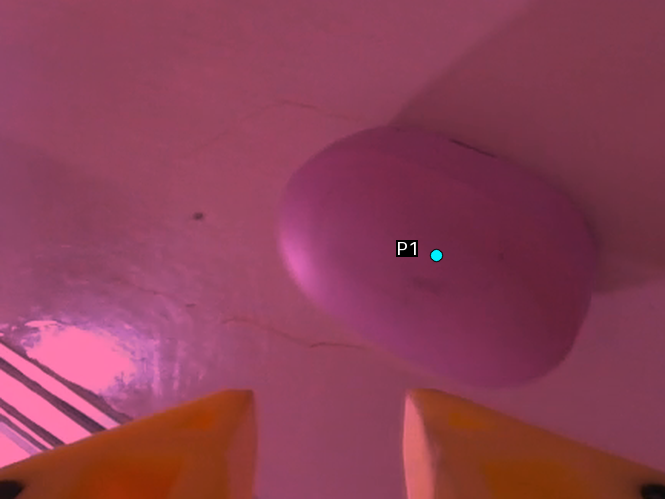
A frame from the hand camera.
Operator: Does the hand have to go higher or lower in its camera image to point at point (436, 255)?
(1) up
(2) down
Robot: (1) up
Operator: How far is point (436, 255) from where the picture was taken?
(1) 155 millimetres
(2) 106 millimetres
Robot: (2) 106 millimetres
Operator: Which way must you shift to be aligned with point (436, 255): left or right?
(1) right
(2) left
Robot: (1) right
